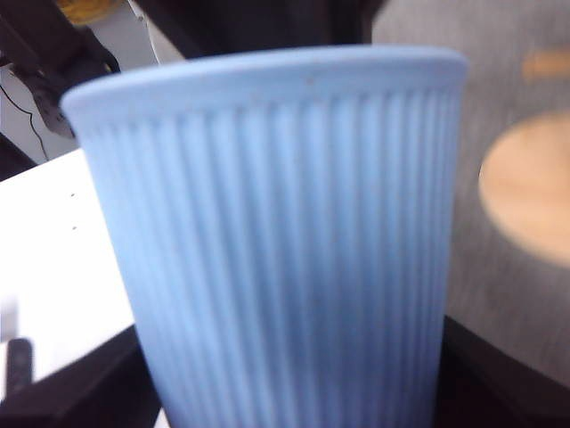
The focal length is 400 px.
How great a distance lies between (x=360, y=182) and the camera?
62 millimetres

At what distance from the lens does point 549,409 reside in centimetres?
6.8

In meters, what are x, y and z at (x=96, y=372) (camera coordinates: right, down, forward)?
(-0.039, 0.032, 0.080)

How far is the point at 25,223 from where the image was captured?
0.496 m

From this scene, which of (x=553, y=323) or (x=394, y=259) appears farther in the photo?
(x=553, y=323)

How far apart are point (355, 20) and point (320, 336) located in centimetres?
6.3

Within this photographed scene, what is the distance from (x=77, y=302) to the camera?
1.369ft

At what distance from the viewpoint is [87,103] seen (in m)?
0.062

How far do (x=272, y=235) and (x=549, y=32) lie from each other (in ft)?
1.599

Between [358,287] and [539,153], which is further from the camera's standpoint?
[539,153]

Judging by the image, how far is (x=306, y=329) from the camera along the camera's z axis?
0.224 ft

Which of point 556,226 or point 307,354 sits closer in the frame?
point 307,354

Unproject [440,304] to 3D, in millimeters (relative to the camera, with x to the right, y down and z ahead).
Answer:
(30, 19, 83)

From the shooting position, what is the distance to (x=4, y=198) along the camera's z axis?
53.0 centimetres

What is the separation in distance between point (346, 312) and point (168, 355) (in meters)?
0.035

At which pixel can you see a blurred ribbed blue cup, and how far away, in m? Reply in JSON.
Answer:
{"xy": [276, 250], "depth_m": 0.063}

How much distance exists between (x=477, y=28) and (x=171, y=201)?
1.617 ft

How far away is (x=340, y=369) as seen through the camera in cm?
7.2
